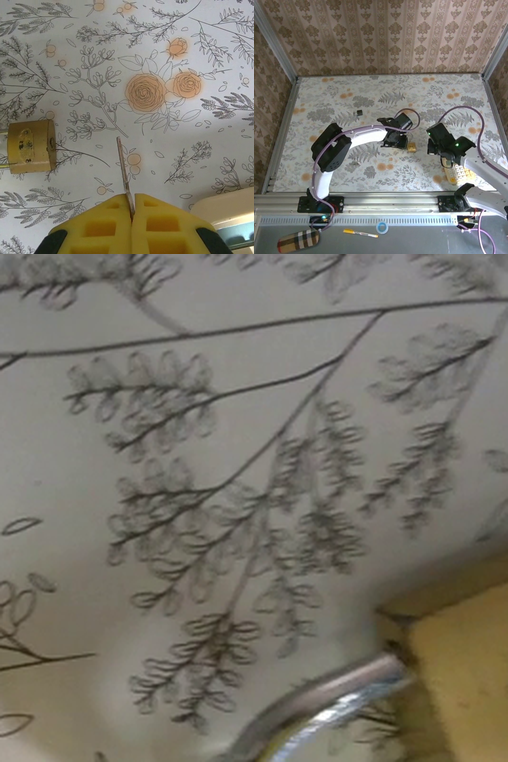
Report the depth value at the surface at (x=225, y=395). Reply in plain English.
From where the picture was taken, the surface at (x=225, y=395) is about 98 millimetres away.
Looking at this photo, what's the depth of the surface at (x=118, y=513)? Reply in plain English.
The distance between the camera and the surface at (x=118, y=513) comes out to 96 millimetres.
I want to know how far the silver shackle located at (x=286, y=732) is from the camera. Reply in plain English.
In camera coordinates, the silver shackle located at (x=286, y=732) has a depth of 104 millimetres.
